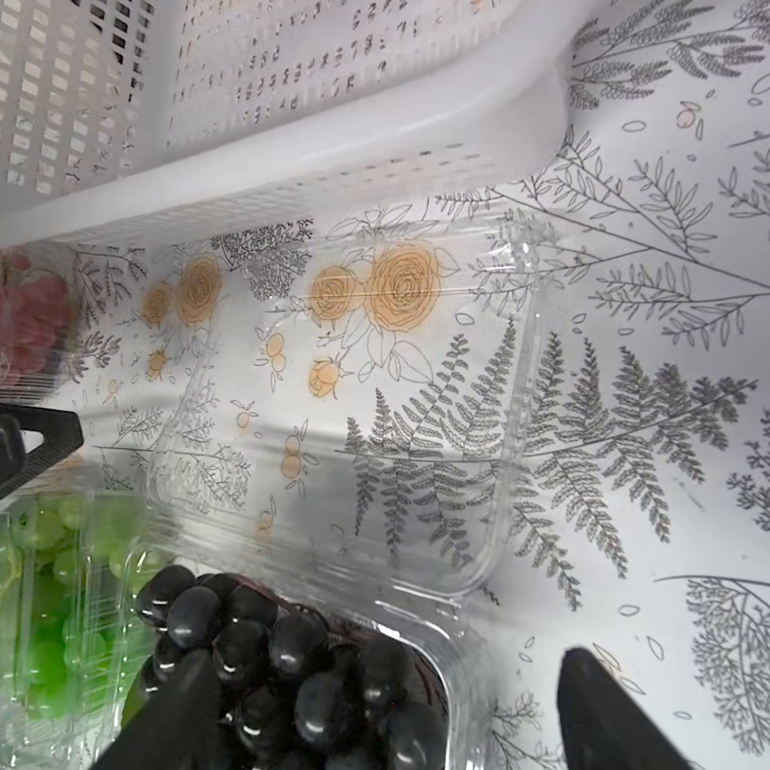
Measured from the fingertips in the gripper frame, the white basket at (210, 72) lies 4.4 inches to the left, 4.1 inches up and 12.6 inches forward.
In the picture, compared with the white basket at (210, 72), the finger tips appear lower.
